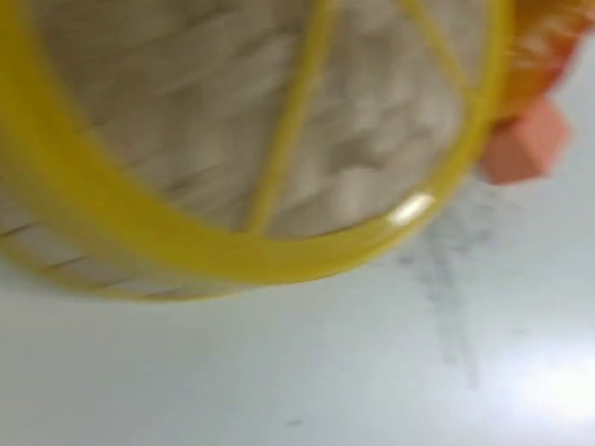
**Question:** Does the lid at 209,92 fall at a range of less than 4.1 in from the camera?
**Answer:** No.

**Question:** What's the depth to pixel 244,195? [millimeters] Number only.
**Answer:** 249

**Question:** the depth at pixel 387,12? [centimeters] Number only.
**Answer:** 27.7

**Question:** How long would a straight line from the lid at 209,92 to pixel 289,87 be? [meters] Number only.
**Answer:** 0.027

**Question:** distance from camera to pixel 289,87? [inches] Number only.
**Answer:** 10.0

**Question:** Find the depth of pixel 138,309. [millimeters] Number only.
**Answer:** 312

